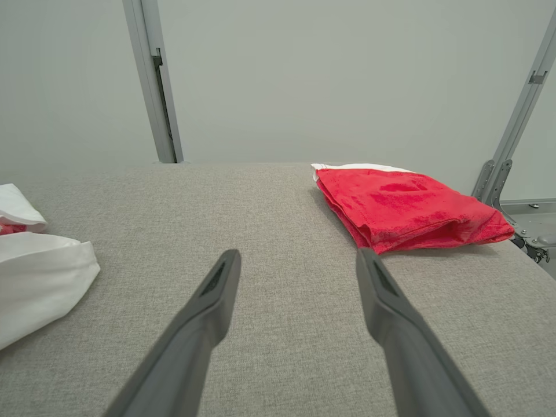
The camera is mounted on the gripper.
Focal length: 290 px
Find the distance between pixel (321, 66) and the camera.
about 74.2 centimeters
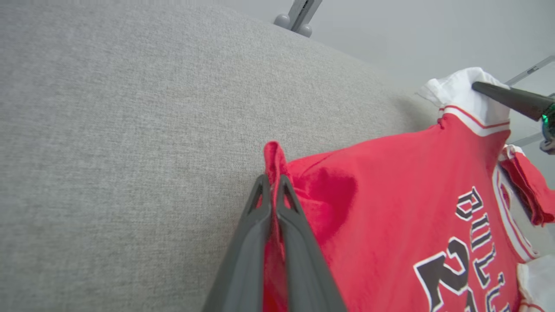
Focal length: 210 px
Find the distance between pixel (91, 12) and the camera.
about 15.4 centimeters
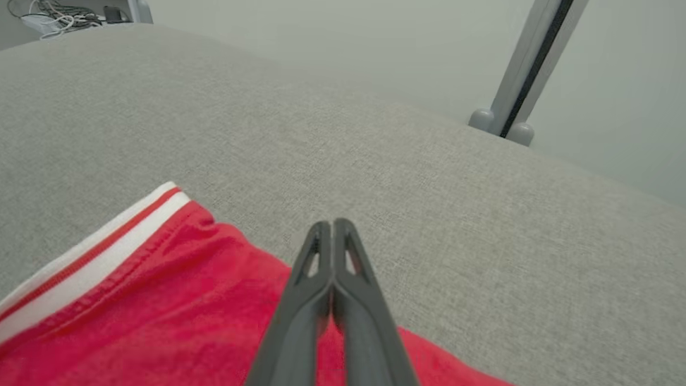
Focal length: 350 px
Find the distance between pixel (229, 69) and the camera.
about 40.3 centimeters
